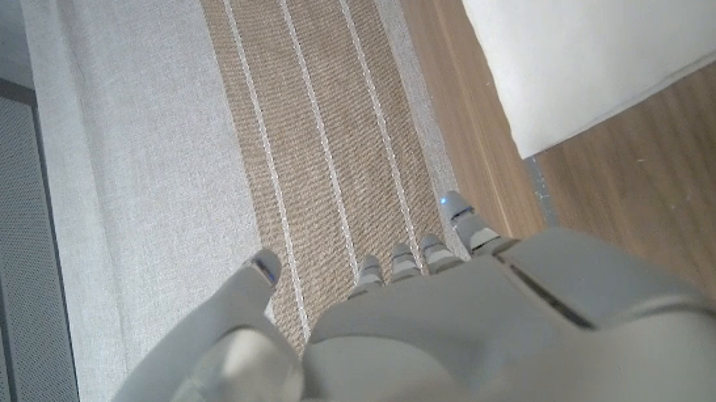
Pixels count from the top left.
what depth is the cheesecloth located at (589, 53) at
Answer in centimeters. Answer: 14.9
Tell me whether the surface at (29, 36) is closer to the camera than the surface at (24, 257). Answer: Yes
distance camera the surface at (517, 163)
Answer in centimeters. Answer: 26.5
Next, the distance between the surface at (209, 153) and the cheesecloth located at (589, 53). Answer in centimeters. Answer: 58.0
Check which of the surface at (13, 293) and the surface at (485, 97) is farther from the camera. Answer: surface at (13, 293)
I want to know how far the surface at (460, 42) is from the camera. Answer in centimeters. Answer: 31.0
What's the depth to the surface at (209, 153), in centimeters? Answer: 56.2
